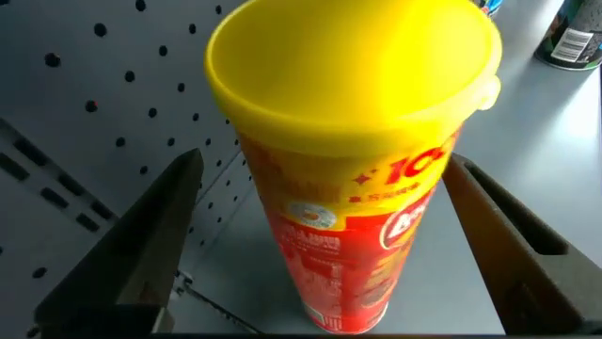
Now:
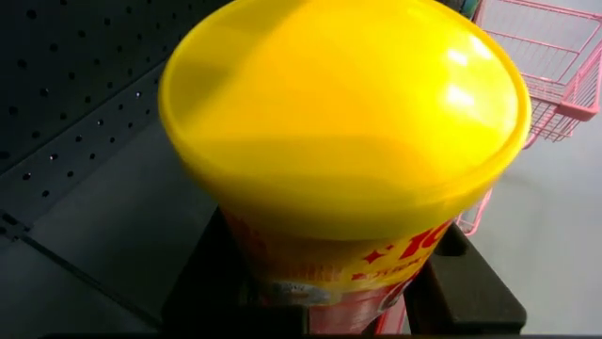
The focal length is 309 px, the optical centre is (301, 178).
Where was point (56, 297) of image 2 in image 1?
out of view
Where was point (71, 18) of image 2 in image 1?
hidden
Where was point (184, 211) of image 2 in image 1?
hidden
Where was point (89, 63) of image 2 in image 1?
hidden
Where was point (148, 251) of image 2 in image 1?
hidden
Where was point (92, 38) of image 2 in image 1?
hidden
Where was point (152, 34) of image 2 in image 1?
hidden
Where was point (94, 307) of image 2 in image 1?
out of view
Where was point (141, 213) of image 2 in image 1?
hidden
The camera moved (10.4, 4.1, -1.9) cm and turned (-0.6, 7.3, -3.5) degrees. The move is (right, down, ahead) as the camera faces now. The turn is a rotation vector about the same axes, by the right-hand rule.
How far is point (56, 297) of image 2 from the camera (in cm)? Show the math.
Same point in image 1: out of view, so can't triangulate
Estimated depth ≈ 22.7 cm
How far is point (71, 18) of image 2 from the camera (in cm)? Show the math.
Same point in image 1: hidden, so can't triangulate
Estimated depth ≈ 23.8 cm
